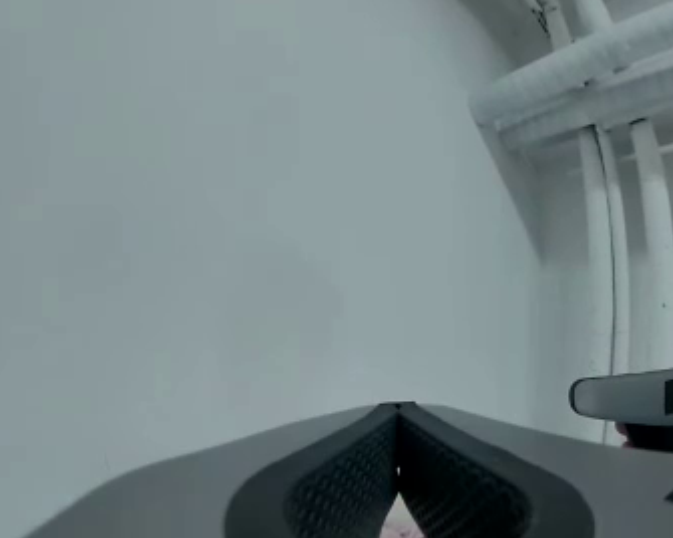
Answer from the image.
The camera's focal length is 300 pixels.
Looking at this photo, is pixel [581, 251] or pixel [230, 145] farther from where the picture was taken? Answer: pixel [581, 251]
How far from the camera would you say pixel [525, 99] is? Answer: about 662 mm
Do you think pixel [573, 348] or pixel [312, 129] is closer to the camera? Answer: pixel [312, 129]
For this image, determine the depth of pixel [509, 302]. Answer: about 783 mm
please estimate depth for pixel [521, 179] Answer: about 882 mm
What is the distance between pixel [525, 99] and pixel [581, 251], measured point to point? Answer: about 528 mm
